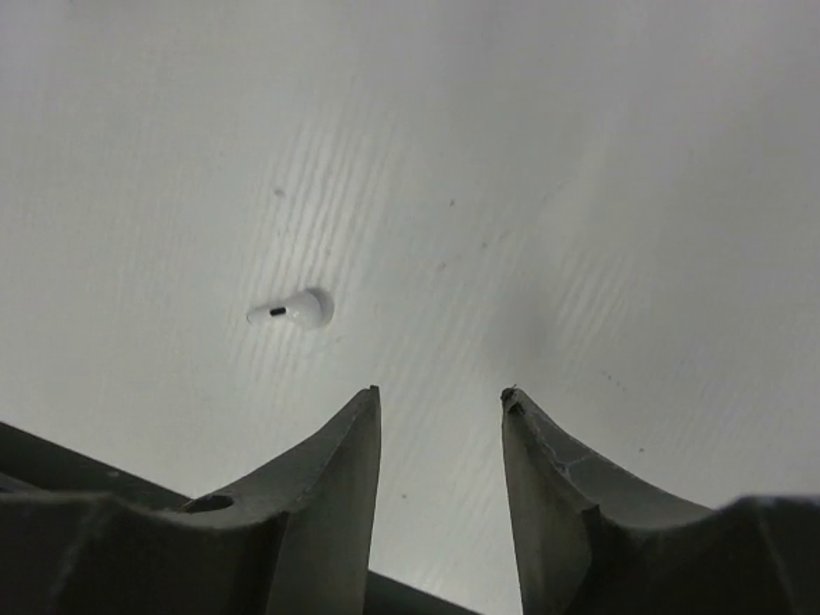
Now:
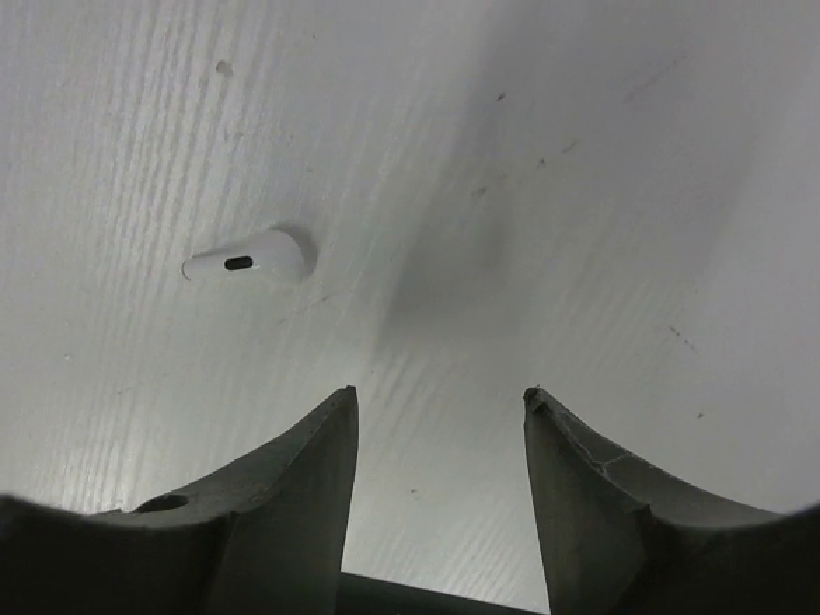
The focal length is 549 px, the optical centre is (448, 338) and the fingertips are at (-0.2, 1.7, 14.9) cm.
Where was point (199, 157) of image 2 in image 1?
[261, 246]
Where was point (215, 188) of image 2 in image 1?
[269, 265]
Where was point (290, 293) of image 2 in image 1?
[312, 336]
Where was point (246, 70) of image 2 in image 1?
[292, 193]
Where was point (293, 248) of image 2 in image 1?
[315, 304]
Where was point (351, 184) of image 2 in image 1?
[354, 261]
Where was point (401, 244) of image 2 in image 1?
[388, 302]
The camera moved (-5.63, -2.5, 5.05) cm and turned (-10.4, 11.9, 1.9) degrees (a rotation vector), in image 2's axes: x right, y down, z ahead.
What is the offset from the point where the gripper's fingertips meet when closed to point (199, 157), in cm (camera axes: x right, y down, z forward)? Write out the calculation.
Match in image 1: (261, 246)
Lens distortion: small
Without the rotation = (261, 246) rotated by (10.4, -11.9, -1.9) degrees = (102, 132)
Parallax in x = 102 - 199 = -97 px
Pixels from centre = 102 - 448 = -346 px
Depth = (focal length × move right - pixels from centre × move ahead) / parallax = (549 × (-5.63) - (-346) × 5.05) / (-97) = (-3090.87 - (-1747.3)) / (-97) = -1343.57 / (-97) = 13.9 cm
Right of the camera = (x - centre x) × depth / focal length = (199 - 448) × 13.9 / 549 = -6.3 cm
Down from the camera = (y - centre y) × depth / focal length = (157 - 338) × 13.9 / 549 = -4.6 cm
From the fingertips = (right, down, depth) - fingertips = (-6.3, -4.6, 13.9) - (-0.2, 1.7, 14.9) = (-6.1, -6.3, -1.0) cm
Would closing now pinch that exact spot? no
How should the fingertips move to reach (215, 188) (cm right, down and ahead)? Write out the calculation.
Match in image 1: (269, 265)
Lens distortion: small
Without the rotation = (269, 265) rotated by (10.4, -11.9, -1.9) degrees = (115, 156)
Parallax in x = 115 - 215 = -100 px
Pixels from centre = 115 - 448 = -333 px
Depth = (focal length × move right - pixels from centre × move ahead) / parallax = (549 × (-5.63) - (-333) × 5.05) / (-100) = (-3090.87 - (-1681.65)) / (-100) = -1409.22 / (-100) = 14.1 cm
Right of the camera = (x - centre x) × depth / focal length = (215 - 448) × 14.1 / 549 = -6.0 cm
Down from the camera = (y - centre y) × depth / focal length = (188 - 338) × 14.1 / 549 = -3.9 cm
From the fingertips = (right, down, depth) - fingertips = (-6.0, -3.9, 14.1) - (-0.2, 1.7, 14.9) = (-5.8, -5.6, -0.8) cm
Would closing now pinch that exact spot? no
